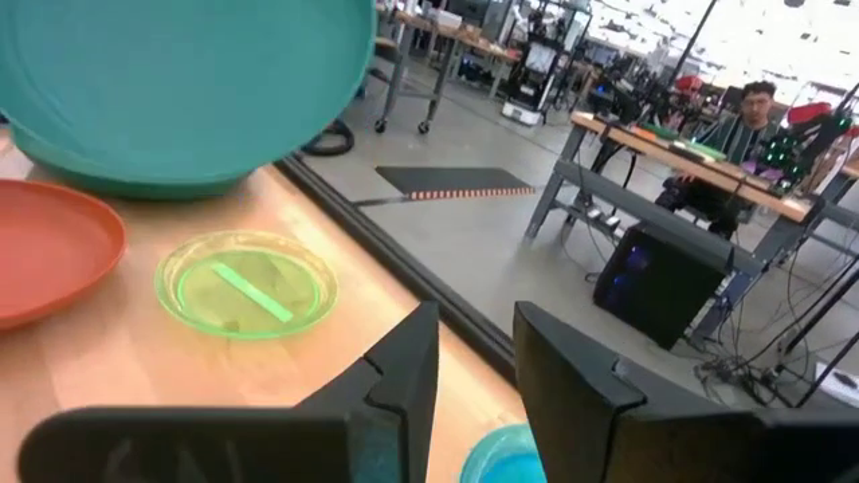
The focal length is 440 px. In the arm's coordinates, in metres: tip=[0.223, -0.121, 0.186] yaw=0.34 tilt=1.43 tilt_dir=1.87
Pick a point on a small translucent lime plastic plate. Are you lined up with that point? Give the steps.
Small translucent lime plastic plate: at (244, 287)
Spot straight below the gripper: below the image
Gap right in the image ≈ -0.129 m
Gap up in the image ≈ 0.243 m
Image right, in the arm's axes = (cos(yaw), sin(yaw)) = (cos(0.34), sin(0.34)) = (0.943, 0.333)
Image up, in the arm's axes = (-sin(yaw), cos(yaw)) = (-0.333, 0.943)
Move = gap right × image right + gap up × image up = -0.129 × (0.943, 0.333) + 0.243 × (-0.333, 0.943) = (-0.203, 0.186) m
New position = tip + move = (0.223, -0.121) + (-0.203, 0.186) = (0.020, 0.065) m
Distance to move = √((-0.203)² + 0.186²) = 0.275 m
Lined up (within 0.02 m)? 0.275 ≥ 0.02, so no
